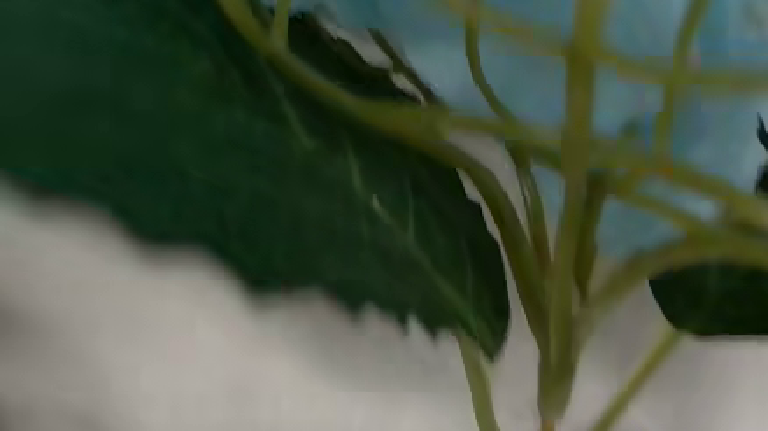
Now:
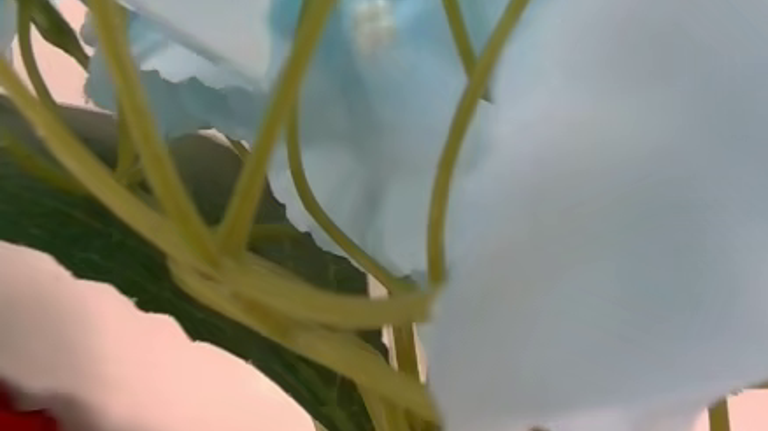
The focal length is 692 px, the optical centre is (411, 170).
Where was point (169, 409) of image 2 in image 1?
[43, 278]
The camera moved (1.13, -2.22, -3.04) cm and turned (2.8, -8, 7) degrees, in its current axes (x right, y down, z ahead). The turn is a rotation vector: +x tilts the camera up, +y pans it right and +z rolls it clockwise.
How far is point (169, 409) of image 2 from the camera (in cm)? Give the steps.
Same point in image 1: (43, 278)
Lens distortion: small
Without the rotation = (43, 278) rotated by (-2.8, 8, -7) degrees = (173, 342)
Parallax in y = 342 - 409 = -67 px
Pixels from centre = 342 - 170 = 172 px
Depth = (focal length * move down - pixels from centre * move ahead) / parallax = (692 * (-2.22) - 172 * (-3.04)) / (-67) = (-1536.24 - (-522.88)) / (-67) = -1013.36 / (-67) = 15.1 cm
